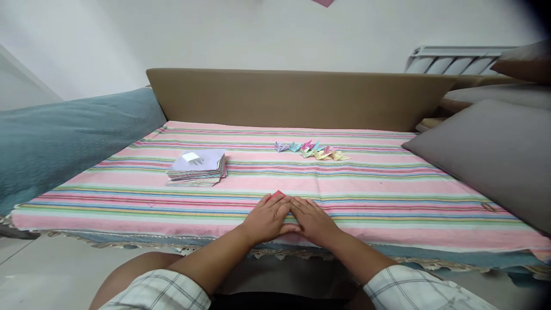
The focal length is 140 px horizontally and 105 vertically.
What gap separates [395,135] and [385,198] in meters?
0.627

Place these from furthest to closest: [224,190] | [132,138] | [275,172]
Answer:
[132,138] > [275,172] > [224,190]

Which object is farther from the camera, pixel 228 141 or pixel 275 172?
pixel 228 141

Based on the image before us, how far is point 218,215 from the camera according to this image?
339 mm

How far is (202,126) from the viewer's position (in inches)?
30.24

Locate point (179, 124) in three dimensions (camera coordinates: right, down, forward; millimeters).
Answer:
(-532, -244, 807)

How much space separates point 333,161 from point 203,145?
22.30 inches

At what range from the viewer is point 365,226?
326mm

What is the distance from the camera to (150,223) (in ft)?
1.101

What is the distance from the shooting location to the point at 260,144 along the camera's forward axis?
0.648 meters

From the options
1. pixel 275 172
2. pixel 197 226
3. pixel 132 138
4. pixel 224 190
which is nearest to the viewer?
pixel 197 226

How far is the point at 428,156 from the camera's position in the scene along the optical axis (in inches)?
21.67

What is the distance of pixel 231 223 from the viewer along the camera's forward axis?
1.081ft

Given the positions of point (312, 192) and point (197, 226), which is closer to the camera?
point (197, 226)

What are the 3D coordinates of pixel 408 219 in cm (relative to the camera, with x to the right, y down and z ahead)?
(34.1, 20.9, 33.9)

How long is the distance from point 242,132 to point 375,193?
63.7 cm

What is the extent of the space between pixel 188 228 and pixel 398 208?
53.6 centimetres

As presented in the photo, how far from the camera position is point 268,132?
732 millimetres

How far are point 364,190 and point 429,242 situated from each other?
0.176 metres

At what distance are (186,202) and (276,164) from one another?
31.5 cm

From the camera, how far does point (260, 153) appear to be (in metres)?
0.586

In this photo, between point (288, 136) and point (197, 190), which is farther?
point (288, 136)

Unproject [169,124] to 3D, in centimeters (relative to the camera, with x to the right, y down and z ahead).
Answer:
(-58.9, -24.2, 81.0)
